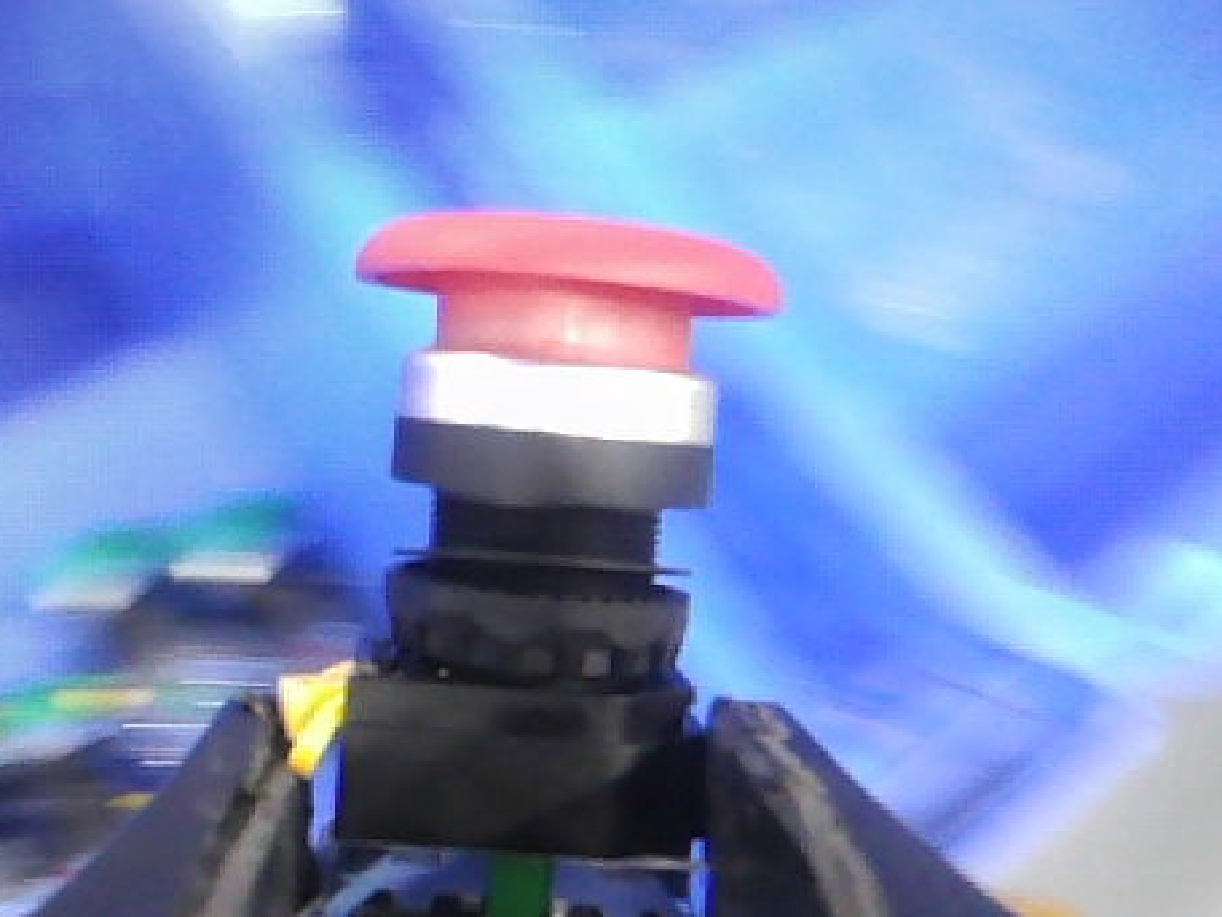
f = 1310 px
Operator: Looking at the red-ringed button at pixel (534, 285), how wide is it?
Robot: 1.2 centimeters
Operator: Compute the real length of the red-ringed button at pixel (534, 285).
Robot: 3.8 centimeters
Operator: i need the depth for the red-ringed button at pixel (534, 285)
Robot: 11.5 centimeters
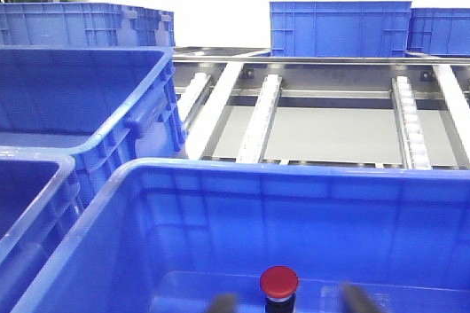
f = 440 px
Operator: Looking at the red button at pixel (278, 279), how wide is it?
Robot: 3.8 centimeters
Operator: i need the depth for the blue crate at pixel (458, 252)
Robot: 46.9 centimeters
